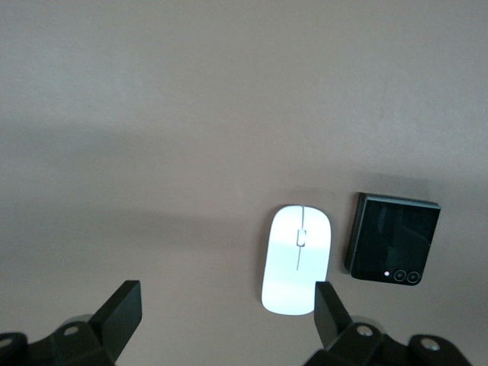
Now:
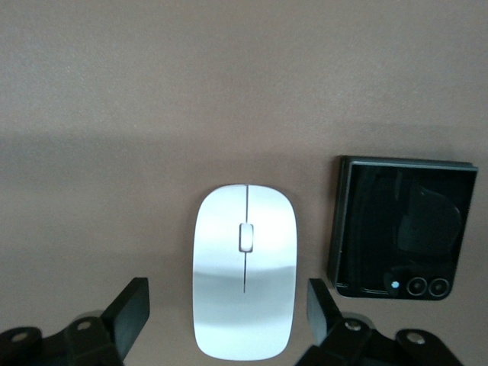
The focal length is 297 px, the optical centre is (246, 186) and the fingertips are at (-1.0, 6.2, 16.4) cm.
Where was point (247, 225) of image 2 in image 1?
[302, 230]
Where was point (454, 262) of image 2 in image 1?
[423, 262]
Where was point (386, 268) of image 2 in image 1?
[382, 263]
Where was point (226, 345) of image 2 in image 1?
[282, 304]
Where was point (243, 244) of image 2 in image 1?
[299, 241]
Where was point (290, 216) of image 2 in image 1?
[327, 227]
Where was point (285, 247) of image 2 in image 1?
[323, 245]
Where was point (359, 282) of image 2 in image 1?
[364, 270]
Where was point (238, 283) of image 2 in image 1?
[294, 264]
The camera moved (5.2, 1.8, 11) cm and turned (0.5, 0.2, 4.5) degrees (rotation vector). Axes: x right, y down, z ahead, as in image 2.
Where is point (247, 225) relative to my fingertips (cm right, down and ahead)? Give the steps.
Same point in image 1: (302, 230)
Lens distortion: small
With the camera's turn undone = (302, 230) rotated by (-0.5, -0.2, -4.5) degrees = (304, 228)
Shift in x = 304 - 247 = 57 px
Pixels from centre = 304 - 246 = 58 px
Depth = (focal length · move right - pixels from centre · move ahead) / shift = (297 · 5.2 - 58 · 11) / 57 = (1544.4 - 638) / 57 = 906.4 / 57 = 15.9 cm
Right of the camera = (x - centre x) · depth / focal length = (247 - 246) · 15.9 / 297 = 0.1 cm
Down from the camera = (y - centre y) · depth / focal length = (225 - 186) · 15.9 / 297 = 2.1 cm
Offset = (right, down, depth) - fingertips = (0.1, 2.1, 15.9) - (-1.0, 6.2, 16.4) = (1.1, -4.1, -0.5) cm
Between the fingers? no
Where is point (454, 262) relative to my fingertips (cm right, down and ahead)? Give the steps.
Same point in image 1: (423, 262)
Lens distortion: small
With the camera's turn undone = (423, 262) rotated by (-0.5, -0.2, -4.5) degrees = (427, 251)
Shift in x = 427 - 454 = -27 px
Pixels from centre = 427 - 246 = 181 px
Depth = (focal length · move right - pixels from centre · move ahead) / shift = (297 · 5.2 - 181 · 11) / (-27) = (1544.4 - 1991) / (-27) = -446.6 / (-27) = 16.5 cm
Right of the camera ≈ 11.7 cm
Down from the camera ≈ 4.3 cm
Offset = (right, down, depth) - fingertips = (11.7, 4.3, 16.5) - (-1.0, 6.2, 16.4) = (12.7, -1.9, 0.1) cm
Between the fingers? no
